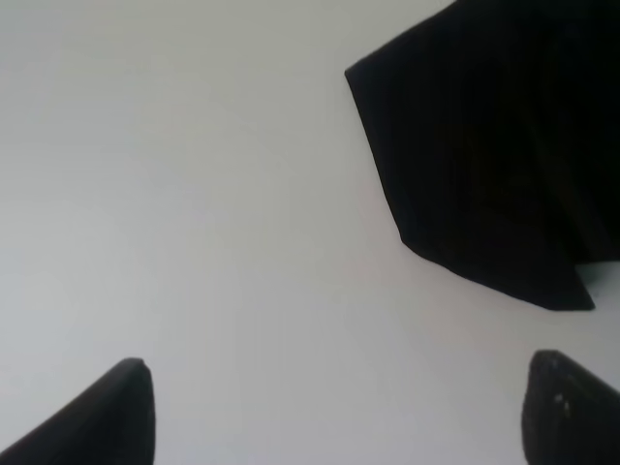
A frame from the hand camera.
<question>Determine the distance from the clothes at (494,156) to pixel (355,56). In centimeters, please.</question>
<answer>~8.7 cm</answer>
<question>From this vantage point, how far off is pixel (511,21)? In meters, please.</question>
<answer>0.297 m from the camera.</answer>
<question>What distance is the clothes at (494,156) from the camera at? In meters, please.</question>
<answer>Roughly 0.299 m from the viewpoint.</answer>
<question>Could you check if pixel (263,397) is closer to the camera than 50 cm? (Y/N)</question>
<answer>Y</answer>
